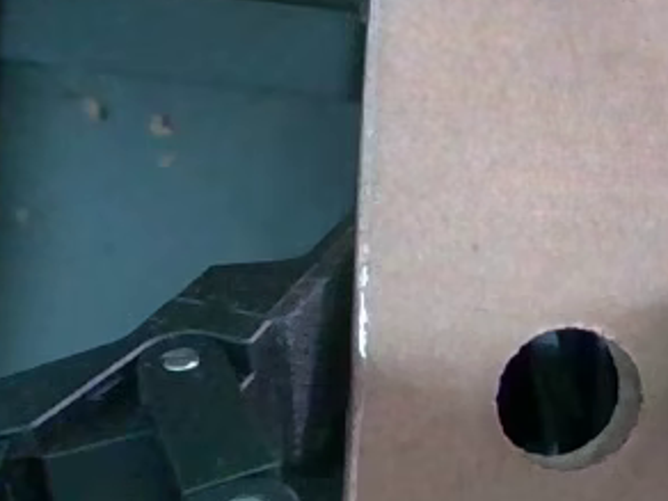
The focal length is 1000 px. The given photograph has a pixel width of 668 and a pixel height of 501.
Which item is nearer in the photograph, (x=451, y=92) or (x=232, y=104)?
(x=451, y=92)

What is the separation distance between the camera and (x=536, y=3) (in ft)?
0.43

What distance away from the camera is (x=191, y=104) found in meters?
0.47

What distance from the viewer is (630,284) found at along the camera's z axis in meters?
0.13

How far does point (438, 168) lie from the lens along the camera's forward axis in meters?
0.14

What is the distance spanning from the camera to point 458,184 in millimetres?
135

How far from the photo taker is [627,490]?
0.448ft

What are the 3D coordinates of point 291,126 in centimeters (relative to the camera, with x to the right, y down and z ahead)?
(-1.8, -5.9, 47.8)

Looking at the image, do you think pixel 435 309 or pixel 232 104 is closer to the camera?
pixel 435 309

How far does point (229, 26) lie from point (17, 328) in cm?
17.1

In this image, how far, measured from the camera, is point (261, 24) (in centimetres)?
45.7

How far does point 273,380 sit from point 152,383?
1.7 centimetres

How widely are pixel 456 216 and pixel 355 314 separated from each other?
1.9 centimetres

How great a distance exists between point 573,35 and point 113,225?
37.8 centimetres

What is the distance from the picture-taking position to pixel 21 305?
48.8 cm

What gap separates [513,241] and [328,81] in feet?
1.12

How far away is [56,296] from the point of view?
48.8 cm

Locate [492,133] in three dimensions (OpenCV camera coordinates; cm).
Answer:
(2.2, -1.6, 13.4)

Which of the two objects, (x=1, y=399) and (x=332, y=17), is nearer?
(x=1, y=399)

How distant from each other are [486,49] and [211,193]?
359 millimetres

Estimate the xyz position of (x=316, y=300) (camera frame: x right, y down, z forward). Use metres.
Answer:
(-0.002, 0.006, 0.134)
